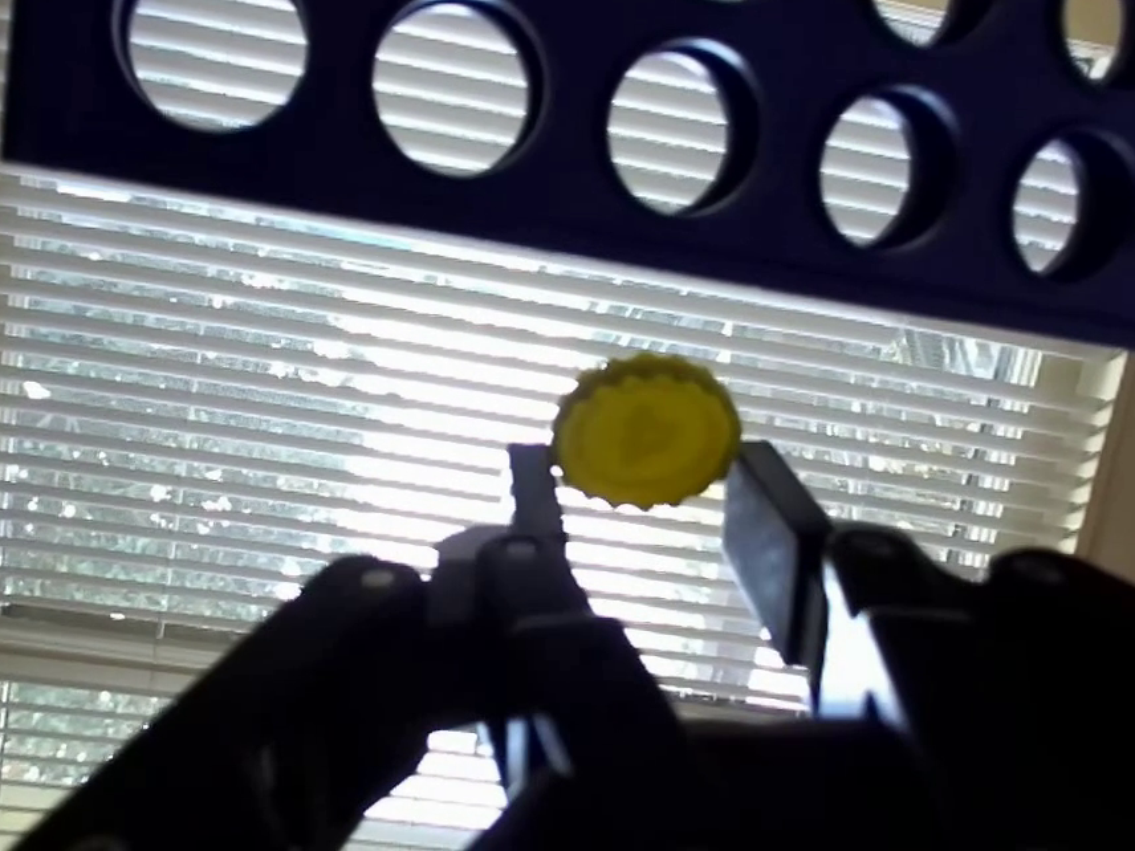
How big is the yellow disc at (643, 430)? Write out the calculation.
Real size ≈ 3.1 cm
Edge pixels: (556, 419), (738, 442)
Size in pixels = √((738 - 556)² + (442 - 419)²) = 183 px
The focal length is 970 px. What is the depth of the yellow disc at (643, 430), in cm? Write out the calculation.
Depth = focal length × real size / size in pixels = 970 × 3.1 / 183 = 16.4 cm
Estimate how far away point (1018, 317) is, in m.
0.169
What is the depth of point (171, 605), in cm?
76.8
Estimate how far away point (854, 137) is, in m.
0.748
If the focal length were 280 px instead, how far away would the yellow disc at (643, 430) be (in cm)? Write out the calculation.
Depth = focal length × real size / size in pixels = 280 × 3.1 / 183 = 4.7 cm
